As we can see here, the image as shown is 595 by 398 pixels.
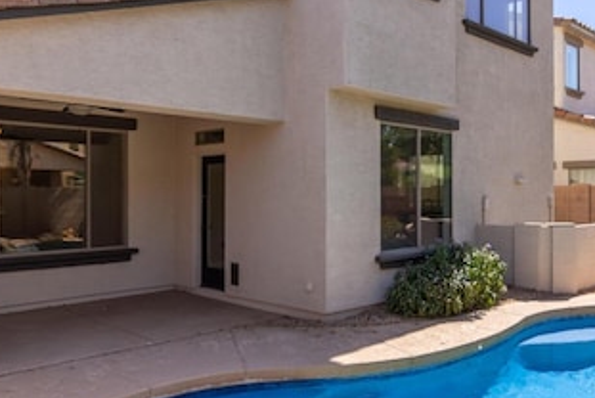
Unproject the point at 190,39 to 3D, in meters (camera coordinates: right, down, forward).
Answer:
(-1.51, -2.28, 8.85)

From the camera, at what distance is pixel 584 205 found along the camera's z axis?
16642mm

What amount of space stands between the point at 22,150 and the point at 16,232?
143 centimetres

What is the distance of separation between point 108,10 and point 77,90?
113cm

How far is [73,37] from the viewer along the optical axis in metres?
7.66

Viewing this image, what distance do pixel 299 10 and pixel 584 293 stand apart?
26.0 feet

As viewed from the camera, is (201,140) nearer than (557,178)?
Yes

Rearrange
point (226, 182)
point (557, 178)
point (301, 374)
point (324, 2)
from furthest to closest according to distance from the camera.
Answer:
point (557, 178), point (226, 182), point (324, 2), point (301, 374)

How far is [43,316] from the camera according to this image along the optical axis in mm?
10362

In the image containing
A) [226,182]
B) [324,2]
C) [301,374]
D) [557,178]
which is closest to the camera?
[301,374]

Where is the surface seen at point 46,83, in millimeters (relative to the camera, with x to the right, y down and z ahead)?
(-2925, -1366, 7436)

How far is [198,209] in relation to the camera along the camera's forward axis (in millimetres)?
12292

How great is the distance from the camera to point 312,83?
9.80 metres

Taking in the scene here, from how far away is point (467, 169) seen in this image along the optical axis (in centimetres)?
1247

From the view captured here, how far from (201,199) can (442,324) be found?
17.3ft

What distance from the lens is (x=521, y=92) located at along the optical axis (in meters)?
14.0

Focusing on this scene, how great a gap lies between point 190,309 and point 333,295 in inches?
105

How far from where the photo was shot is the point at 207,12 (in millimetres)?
9102

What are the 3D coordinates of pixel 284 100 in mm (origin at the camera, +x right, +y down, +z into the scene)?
(-204, -1637, 10217)

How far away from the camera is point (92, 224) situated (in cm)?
1182

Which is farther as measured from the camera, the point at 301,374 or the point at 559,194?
the point at 559,194

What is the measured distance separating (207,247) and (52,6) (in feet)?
19.5

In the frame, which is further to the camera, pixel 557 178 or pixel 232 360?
pixel 557 178
